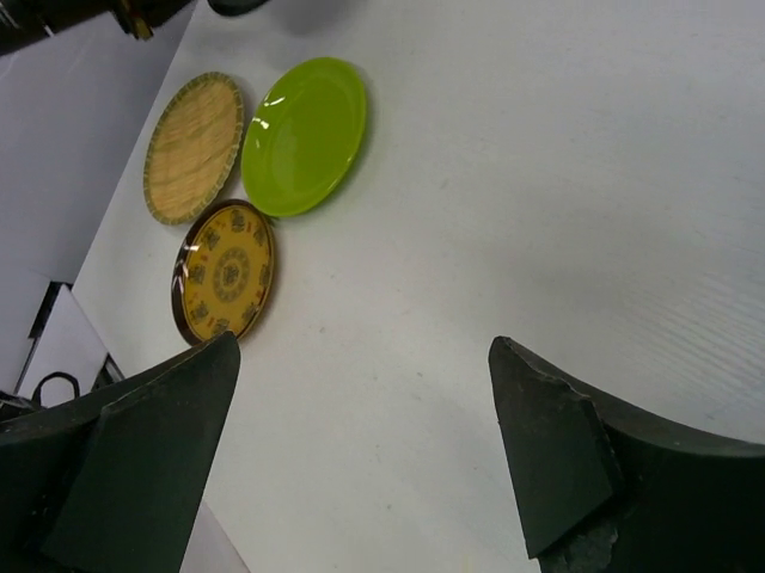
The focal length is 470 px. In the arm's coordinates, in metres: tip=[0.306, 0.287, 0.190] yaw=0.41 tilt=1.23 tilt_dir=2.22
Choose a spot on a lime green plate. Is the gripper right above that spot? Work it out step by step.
Lime green plate: at (308, 122)
Where the gripper would land: (530, 383)
Gap right in the picture ≈ -0.181 m
Gap up in the picture ≈ 0.244 m
Picture right, in the arm's axes = (cos(yaw), sin(yaw)) = (cos(0.41), sin(0.41)) = (0.917, 0.399)
Picture up, in the arm's axes = (-sin(yaw), cos(yaw)) = (-0.399, 0.917)
Move = gap right × picture right + gap up × picture up = -0.181 × (0.917, 0.399) + 0.244 × (-0.399, 0.917) = (-0.263, 0.152) m
Target = tip + move = (0.306, 0.287) + (-0.263, 0.152) = (0.043, 0.439) m
Length of the move = √((-0.263)² + 0.152²) = 0.304 m
Lined up (within 0.02 m)? 0.304 ≥ 0.02, so no
